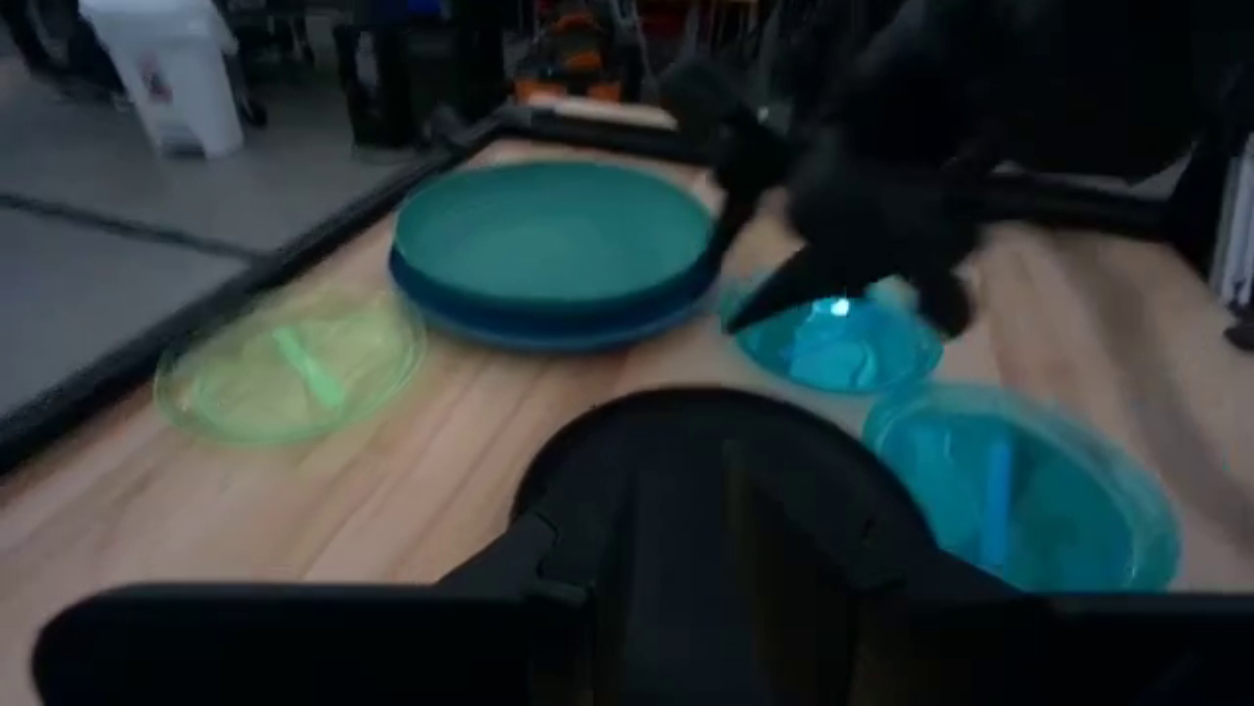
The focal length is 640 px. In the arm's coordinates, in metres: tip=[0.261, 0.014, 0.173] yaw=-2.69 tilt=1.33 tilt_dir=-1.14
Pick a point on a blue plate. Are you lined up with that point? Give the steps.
Blue plate: at (551, 324)
Going straight down, the gripper lands: below the image
Error right in the image ≈ -0.052 m
Error up in the image ≈ 0.284 m
Image right, in the arm's axes = (cos(yaw), sin(yaw)) = (cos(-2.69), sin(-2.69)) = (-0.900, -0.436)
Image up, in the arm's axes = (-sin(yaw), cos(yaw)) = (0.436, -0.900)
Move = error right · image right + error up · image up = -0.052 · (-0.900, -0.436) + 0.284 · (0.436, -0.900) = (0.171, -0.233) m
Goal = tip + move = (0.261, 0.014) + (0.171, -0.233) = (0.432, -0.219) m
Length of the move = √(0.171² + (-0.233)²) = 0.289 m
Lined up (within 0.02 m)? 0.289 ≥ 0.02, so no
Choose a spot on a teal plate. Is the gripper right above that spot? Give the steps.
Teal plate: at (553, 236)
Going straight down, the gripper lands: below the image
Error right in the image ≈ -0.064 m
Error up in the image ≈ 0.413 m
Image right, in the arm's axes = (cos(yaw), sin(yaw)) = (cos(-2.69), sin(-2.69)) = (-0.900, -0.436)
Image up, in the arm's axes = (-sin(yaw), cos(yaw)) = (0.436, -0.900)
Move = error right · image right + error up · image up = -0.064 · (-0.900, -0.436) + 0.413 · (0.436, -0.900) = (0.238, -0.344) m
Goal = tip + move = (0.261, 0.014) + (0.238, -0.344) = (0.499, -0.330) m
Length of the move = √(0.238² + (-0.344)²) = 0.418 m
Lined up (within 0.02 m)? 0.418 ≥ 0.02, so no
